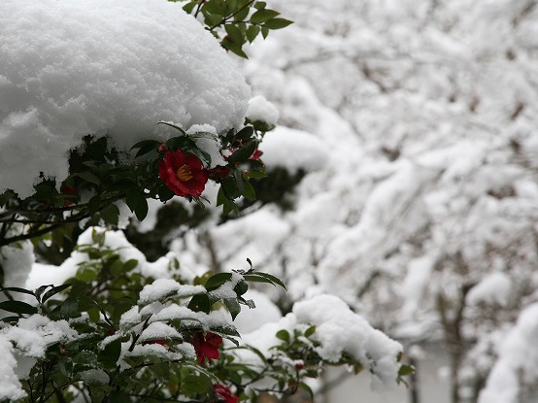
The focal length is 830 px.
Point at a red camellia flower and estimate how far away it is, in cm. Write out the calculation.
Location: (183, 173)
Endpoints: (164, 157), (203, 190)
Apparent span = sqrt((203 - 164)^2 + (190 - 157)^2) = 51 px
Actual span ≈ 6.3 cm
Distance from the camera = focal length * actual span / apparent span = 830 * 6.3 / 51 = 102.5 cm
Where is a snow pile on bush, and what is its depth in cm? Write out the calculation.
Location: (336, 337)
Endpoints: (262, 325), (398, 354)
Apparent span = sqrt((398 - 262)^2 + (354 - 325)^2) = 139 px
Actual span ≈ 24.2 cm
Distance from the camera = focal length * actual span / apparent span = 830 * 24.2 / 139 = 144.5 cm
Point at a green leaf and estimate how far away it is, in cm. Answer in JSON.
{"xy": [16, 307], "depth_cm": 108.1}
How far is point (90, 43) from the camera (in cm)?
105.2
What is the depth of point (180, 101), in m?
1.069
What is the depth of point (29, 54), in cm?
102.0
